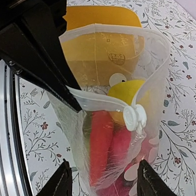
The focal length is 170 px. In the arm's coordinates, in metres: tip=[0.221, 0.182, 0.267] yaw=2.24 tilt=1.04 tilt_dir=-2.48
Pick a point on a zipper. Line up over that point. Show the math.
Zipper: pixel (101, 102)
Spot straight below the gripper: (102, 178)
Gap right in the image ≈ 0.000 m
Gap up in the image ≈ 0.040 m
Image right, in the arm's axes = (cos(yaw), sin(yaw)) = (cos(2.24), sin(2.24)) = (-0.620, 0.784)
Image up, in the arm's axes = (-sin(yaw), cos(yaw)) = (-0.784, -0.620)
Move = gap right × image right + gap up × image up = 0.000 × (-0.620, 0.784) + 0.040 × (-0.784, -0.620) = (-0.031, -0.025) m
Goal = tip + move = (0.221, 0.182) + (-0.031, -0.025) = (0.190, 0.157) m
Length of the move = √((-0.031)² + (-0.025)²) = 0.040 m
Lined up before moving (within 0.02 m)? 0.040 ≥ 0.02, so no
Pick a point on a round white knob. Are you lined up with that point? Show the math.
Round white knob: pixel (135, 117)
Spot straight below the gripper: (102, 178)
Gap right in the image ≈ 0.018 m
Gap up in the image ≈ 0.025 m
Image right, in the arm's axes = (cos(yaw), sin(yaw)) = (cos(2.24), sin(2.24)) = (-0.620, 0.784)
Image up, in the arm's axes = (-sin(yaw), cos(yaw)) = (-0.784, -0.620)
Move = gap right × image right + gap up × image up = 0.018 × (-0.620, 0.784) + 0.025 × (-0.784, -0.620) = (-0.031, -0.001) m
Goal = tip + move = (0.221, 0.182) + (-0.031, -0.001) = (0.190, 0.181) m
Length of the move = √((-0.031)² + (-0.001)²) = 0.031 m
Lined up (within 0.02 m)? 0.031 ≥ 0.02, so no
